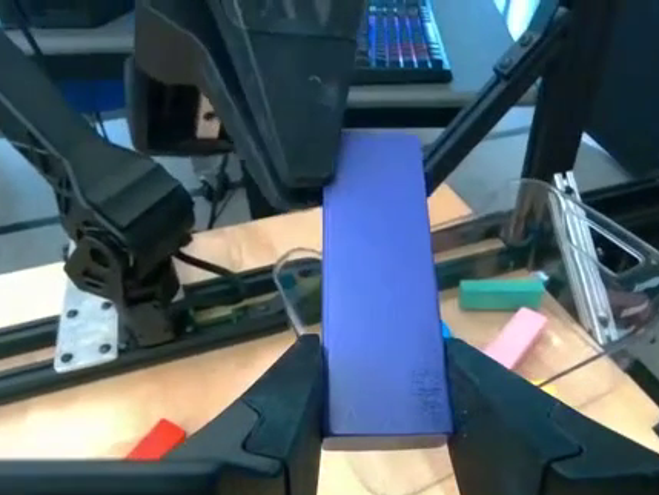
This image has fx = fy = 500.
Any idea how wide the bar is in meters? Roughly is fine.
Somewhere near 0.02 meters.
